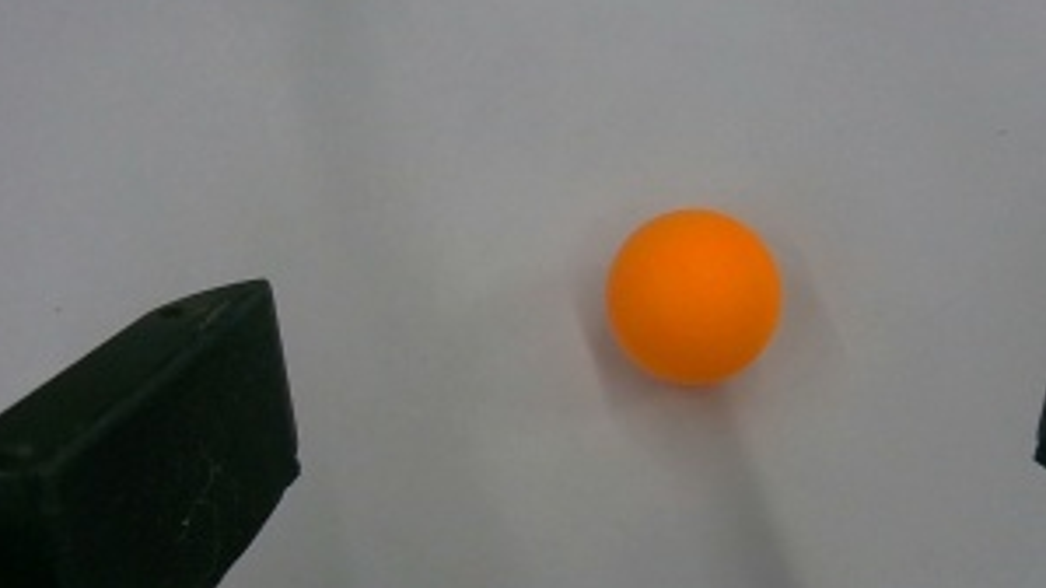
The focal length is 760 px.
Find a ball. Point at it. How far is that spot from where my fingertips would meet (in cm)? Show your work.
Where the fingertips would meet: pixel (670, 376), depth ≈ 11.2 cm
Ball: pixel (694, 299), depth ≈ 16.1 cm
Forward = object depth − fingertip depth = 16.1 − 11.2 = 4.9 cm
Right of the fingertips ≈ 0.9 cm
Down from the fingertips ≈ -1.3 cm
Straight-line distance = √(forward² + right² + down²) = √(4.9² + 0.9² + (-1.3)²) = 5.1 cm
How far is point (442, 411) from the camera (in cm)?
18.7
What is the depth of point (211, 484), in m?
0.073
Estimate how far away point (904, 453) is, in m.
0.181
